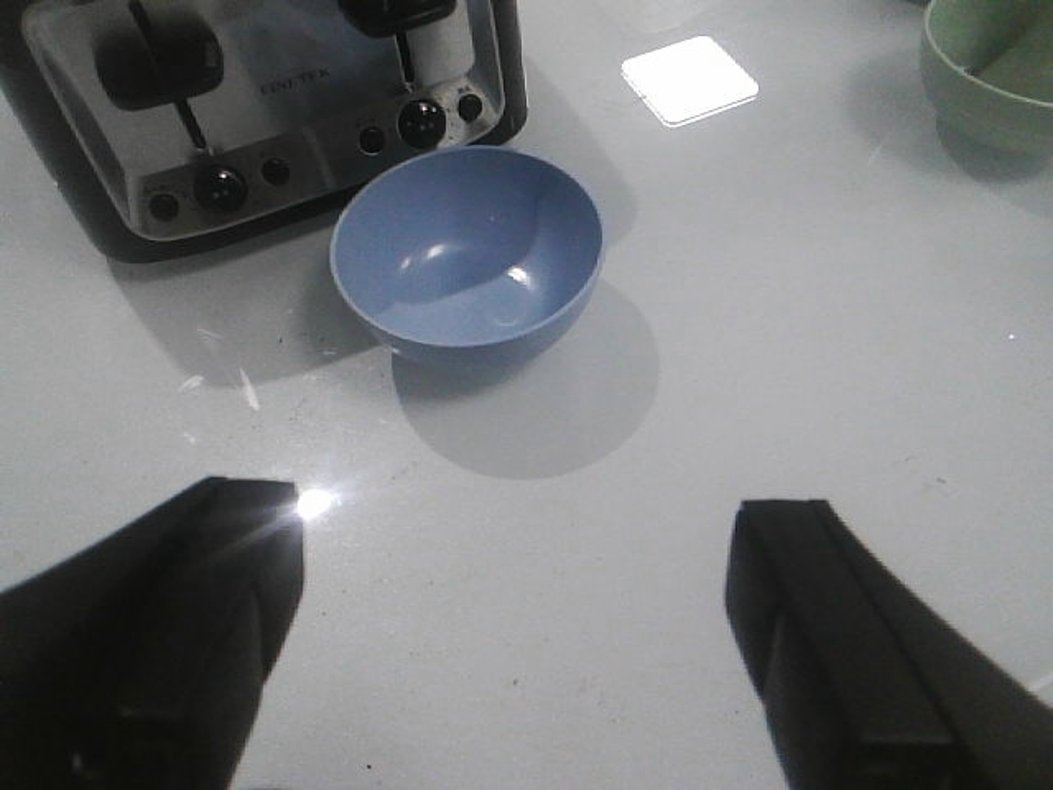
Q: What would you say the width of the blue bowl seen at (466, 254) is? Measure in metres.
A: Around 0.130 metres across.
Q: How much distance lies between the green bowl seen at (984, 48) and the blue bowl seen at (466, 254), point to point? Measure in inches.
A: It's about 14.4 inches.
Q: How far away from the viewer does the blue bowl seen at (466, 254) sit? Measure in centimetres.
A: It's 45.2 centimetres away.
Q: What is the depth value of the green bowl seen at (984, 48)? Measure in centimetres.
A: 52.3 centimetres from the camera.
